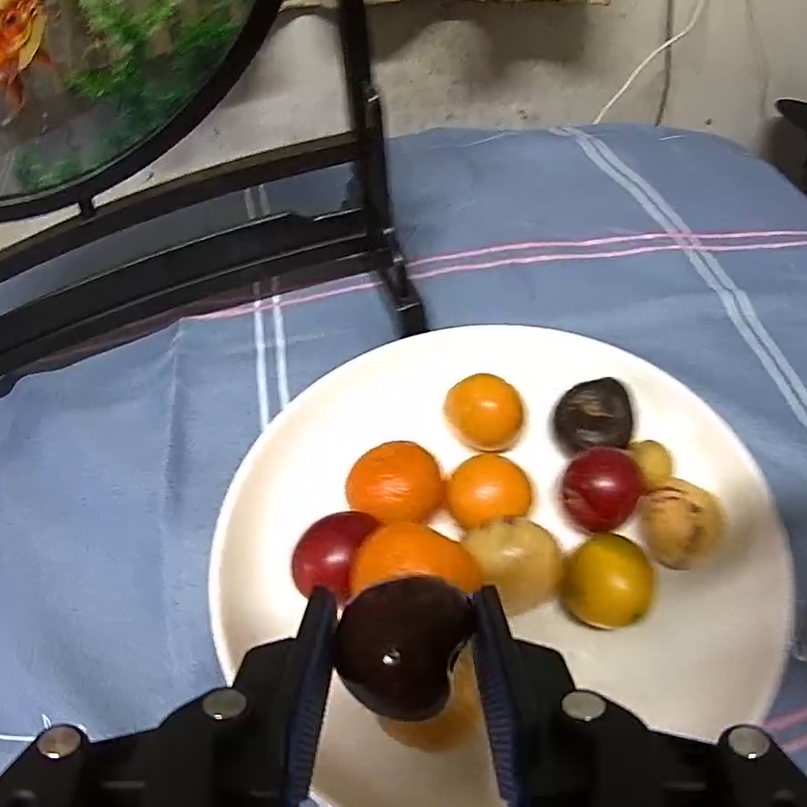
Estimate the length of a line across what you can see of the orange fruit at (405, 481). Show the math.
True size: about 4.2 cm
Opposite edges: (346, 481), (443, 481)
Apparent size = 443 - 346 = 97 px
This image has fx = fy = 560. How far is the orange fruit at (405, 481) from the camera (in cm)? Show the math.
Depth = focal length * true size / apparent size = 560 * 4.2 / 97 = 24.2 cm
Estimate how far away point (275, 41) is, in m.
0.696
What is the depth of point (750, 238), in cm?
35.2
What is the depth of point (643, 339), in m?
0.308
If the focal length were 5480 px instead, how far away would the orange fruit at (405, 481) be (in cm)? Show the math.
Depth = focal length * true size / apparent size = 5480 * 4.2 / 97 = 237.3 cm
